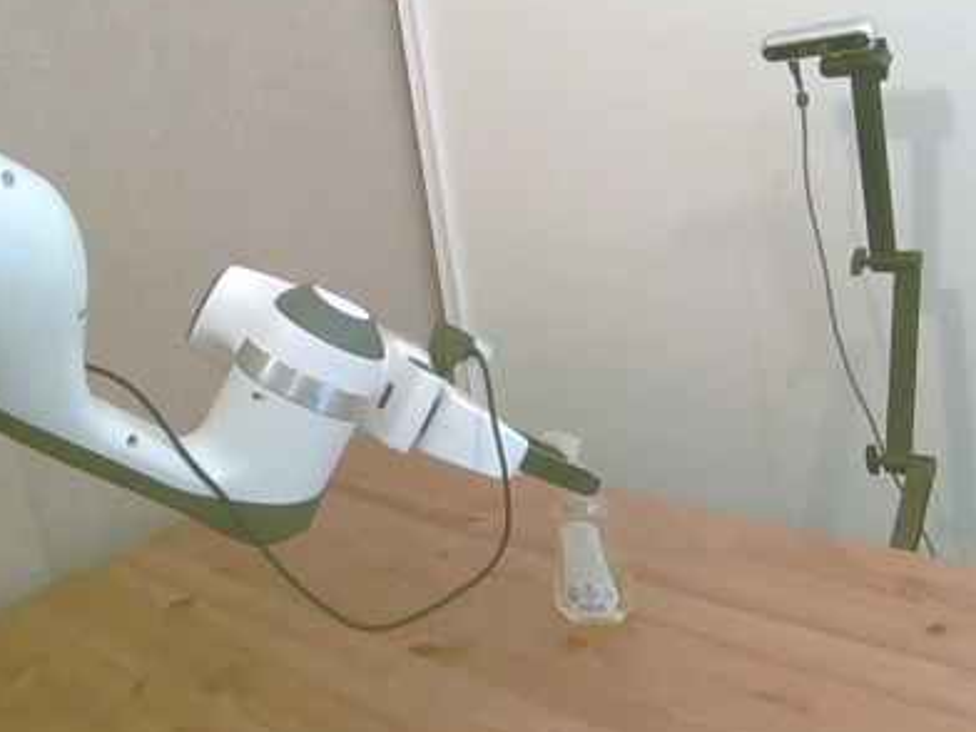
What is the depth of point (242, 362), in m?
0.662
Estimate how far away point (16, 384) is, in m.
0.526
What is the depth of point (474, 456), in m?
0.730
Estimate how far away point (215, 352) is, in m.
0.727
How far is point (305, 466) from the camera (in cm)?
66.1
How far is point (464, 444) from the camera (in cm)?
72.8
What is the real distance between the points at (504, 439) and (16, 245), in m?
0.367
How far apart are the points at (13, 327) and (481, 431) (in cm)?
33.5
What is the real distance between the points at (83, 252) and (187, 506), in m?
0.189
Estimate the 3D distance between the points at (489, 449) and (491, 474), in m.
0.019
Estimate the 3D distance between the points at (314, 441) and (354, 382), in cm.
4.8
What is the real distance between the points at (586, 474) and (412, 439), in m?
0.173
